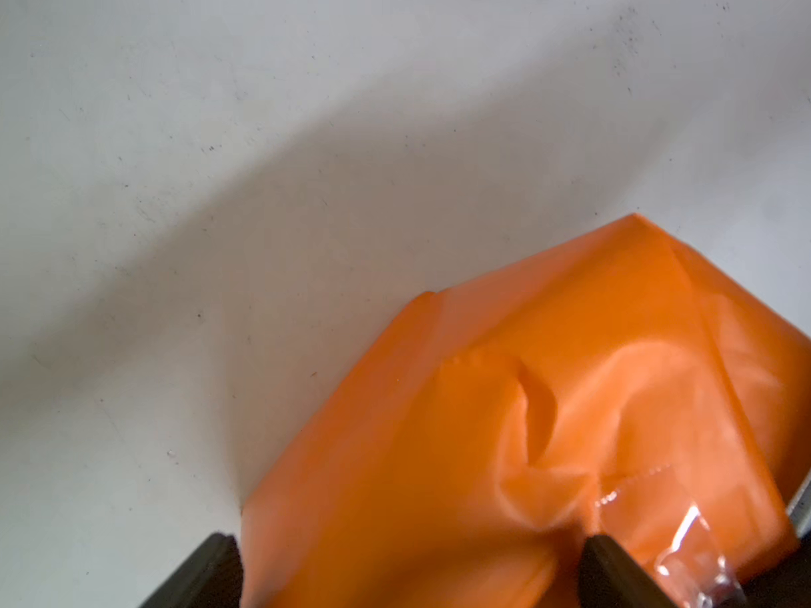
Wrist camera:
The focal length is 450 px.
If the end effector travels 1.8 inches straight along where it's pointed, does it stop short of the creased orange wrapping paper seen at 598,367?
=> no
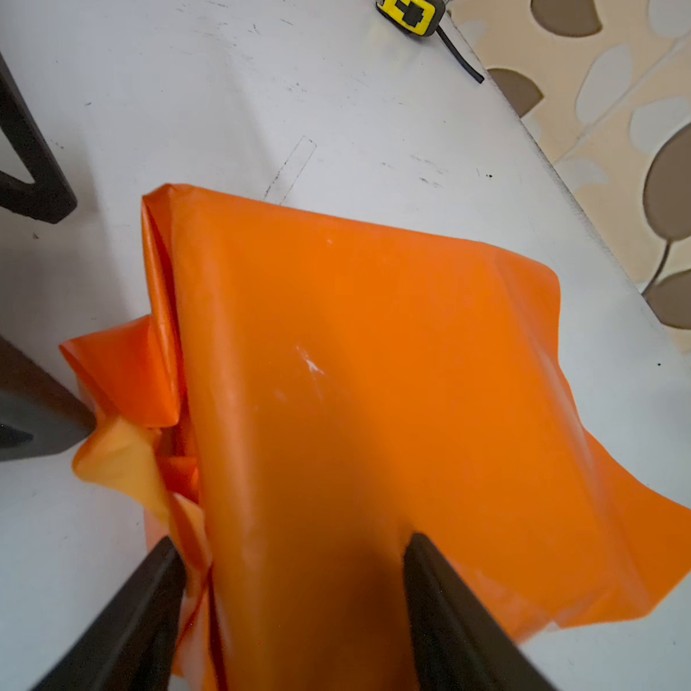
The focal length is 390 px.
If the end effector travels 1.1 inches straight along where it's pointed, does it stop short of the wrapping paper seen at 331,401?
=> yes
